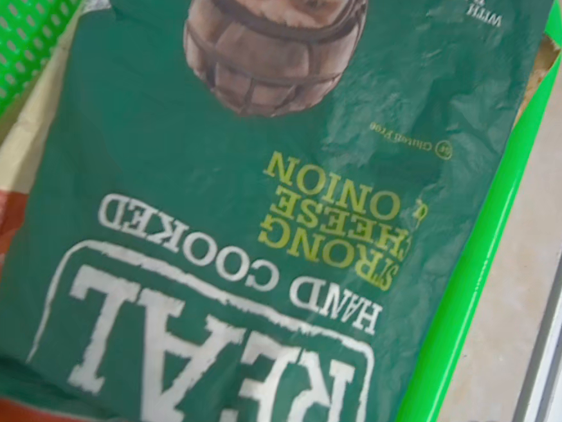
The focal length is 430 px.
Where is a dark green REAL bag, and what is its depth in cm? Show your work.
Position in the image: (303, 62)
Endpoints: (65, 80), (470, 231)
Size in pixels = sqrt((470 - 65)**2 + (231 - 80)**2) = 432 px
Real size ~ 17.2 cm
Distance from the camera = focal length * real size / size in pixels = 430 * 17.2 / 432 = 17.1 cm
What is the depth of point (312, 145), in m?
0.174
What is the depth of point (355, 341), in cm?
16.9
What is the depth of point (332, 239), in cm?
16.9
